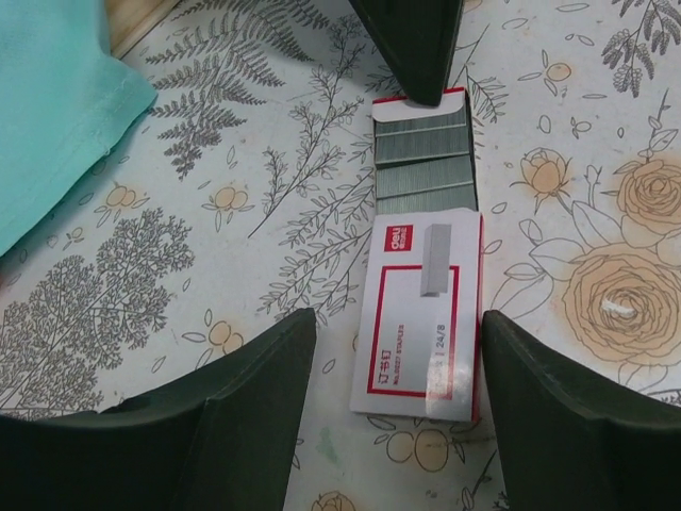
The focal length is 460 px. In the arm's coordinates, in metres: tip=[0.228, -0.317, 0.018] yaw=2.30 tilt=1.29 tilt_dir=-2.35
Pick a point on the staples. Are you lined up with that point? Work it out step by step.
Staples: pixel (426, 160)
Going straight down, the gripper lands at: (399, 318)
Gap right in the image ≈ 0.010 m
Gap up in the image ≈ 0.061 m
Image right, in the arm's axes = (cos(yaw), sin(yaw)) = (cos(2.30), sin(2.30)) = (-0.666, 0.746)
Image up, in the arm's axes = (-sin(yaw), cos(yaw)) = (-0.746, -0.666)
Move = gap right × image right + gap up × image up = 0.010 × (-0.666, 0.746) + 0.061 × (-0.746, -0.666) = (-0.052, -0.033) m
Goal = tip + move = (0.228, -0.317) + (-0.052, -0.033) = (0.176, -0.350) m
Distance to move = √((-0.052)² + (-0.033)²) = 0.062 m
Lined up (within 0.02 m)? 0.062 ≥ 0.02, so no
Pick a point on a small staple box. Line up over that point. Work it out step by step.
Small staple box: pixel (421, 319)
Going straight down, the gripper lands at: (399, 318)
Gap right in the image ≈ 0.008 m
Gap up in the image ≈ -0.002 m
Image right, in the arm's axes = (cos(yaw), sin(yaw)) = (cos(2.30), sin(2.30)) = (-0.666, 0.746)
Image up, in the arm's axes = (-sin(yaw), cos(yaw)) = (-0.746, -0.666)
Move = gap right × image right + gap up × image up = 0.008 × (-0.666, 0.746) + (-0.002) × (-0.746, -0.666) = (-0.004, 0.007) m
Goal = tip + move = (0.228, -0.317) + (-0.004, 0.007) = (0.224, -0.310) m
Distance to move = √((-0.004)² + 0.007²) = 0.008 m
Lined up already (within 0.02 m)? 0.008 < 0.02, so yes
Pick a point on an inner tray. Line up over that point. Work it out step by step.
Inner tray: pixel (462, 101)
Going straight down, the gripper lands at: (399, 318)
Gap right in the image ≈ 0.025 m
Gap up in the image ≈ 0.085 m
Image right, in the arm's axes = (cos(yaw), sin(yaw)) = (cos(2.30), sin(2.30)) = (-0.666, 0.746)
Image up, in the arm's axes = (-sin(yaw), cos(yaw)) = (-0.746, -0.666)
Move = gap right × image right + gap up × image up = 0.025 × (-0.666, 0.746) + 0.085 × (-0.746, -0.666) = (-0.080, -0.038) m
Goal = tip + move = (0.228, -0.317) + (-0.080, -0.038) = (0.148, -0.355) m
Distance to move = √((-0.080)² + (-0.038)²) = 0.089 m
Lined up already (within 0.02 m)? 0.089 ≥ 0.02, so no
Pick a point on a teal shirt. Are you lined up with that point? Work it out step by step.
Teal shirt: pixel (28, 117)
Going straight down, the gripper lands at: (399, 318)
Gap right in the image ≈ -0.166 m
Gap up in the image ≈ 0.096 m
Image right, in the arm's axes = (cos(yaw), sin(yaw)) = (cos(2.30), sin(2.30)) = (-0.666, 0.746)
Image up, in the arm's axes = (-sin(yaw), cos(yaw)) = (-0.746, -0.666)
Move = gap right × image right + gap up × image up = -0.166 × (-0.666, 0.746) + 0.096 × (-0.746, -0.666) = (0.039, -0.188) m
Goal = tip + move = (0.228, -0.317) + (0.039, -0.188) = (0.267, -0.505) m
Distance to move = √(0.039² + (-0.188)²) = 0.192 m
Lined up (within 0.02 m)? 0.192 ≥ 0.02, so no
